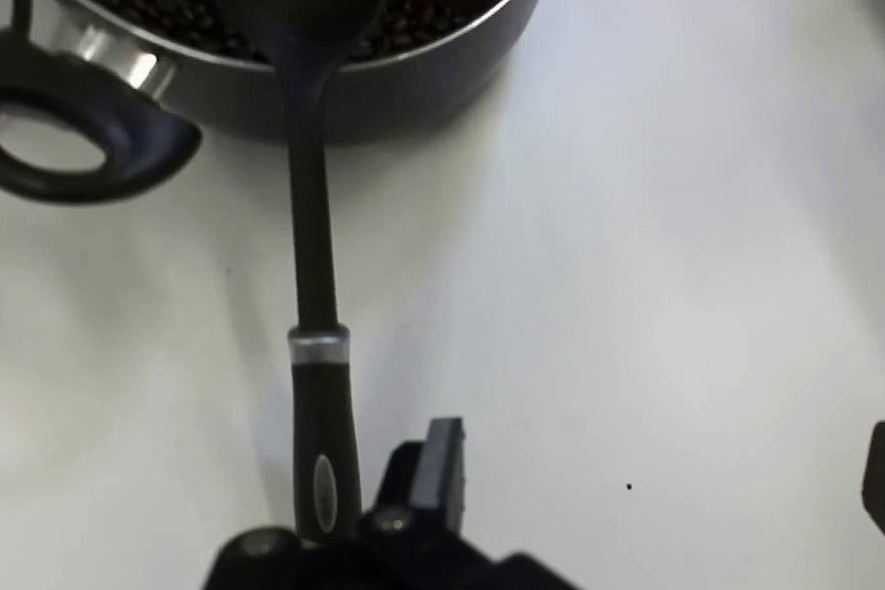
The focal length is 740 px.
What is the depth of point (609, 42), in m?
0.419
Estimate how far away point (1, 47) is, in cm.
26.2
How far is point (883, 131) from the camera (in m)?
0.442
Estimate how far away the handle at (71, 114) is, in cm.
26.9
